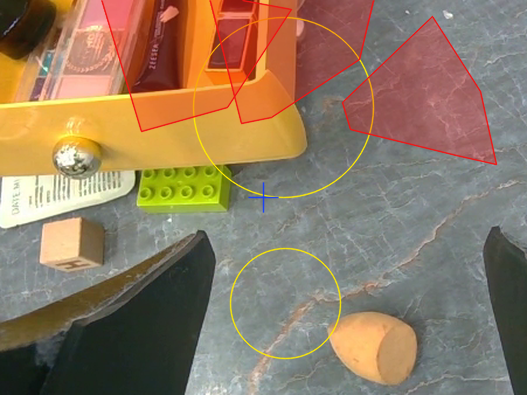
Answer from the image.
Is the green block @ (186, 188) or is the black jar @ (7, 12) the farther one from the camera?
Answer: The green block
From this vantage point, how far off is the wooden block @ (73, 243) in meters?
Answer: Approximately 0.380 m
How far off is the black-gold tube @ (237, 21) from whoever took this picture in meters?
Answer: Approximately 0.295 m
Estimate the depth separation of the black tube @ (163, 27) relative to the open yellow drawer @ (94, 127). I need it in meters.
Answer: Approximately 0.053 m
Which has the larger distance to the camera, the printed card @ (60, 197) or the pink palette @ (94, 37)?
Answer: The printed card
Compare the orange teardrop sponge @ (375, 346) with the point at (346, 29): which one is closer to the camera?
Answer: The orange teardrop sponge @ (375, 346)
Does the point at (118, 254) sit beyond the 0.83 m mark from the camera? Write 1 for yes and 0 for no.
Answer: 0
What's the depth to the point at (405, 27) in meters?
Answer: Approximately 0.401 m
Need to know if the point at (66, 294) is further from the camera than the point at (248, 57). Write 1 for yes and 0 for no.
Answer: 1
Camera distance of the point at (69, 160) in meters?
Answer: Approximately 0.270 m
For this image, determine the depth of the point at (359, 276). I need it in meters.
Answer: Approximately 0.341 m
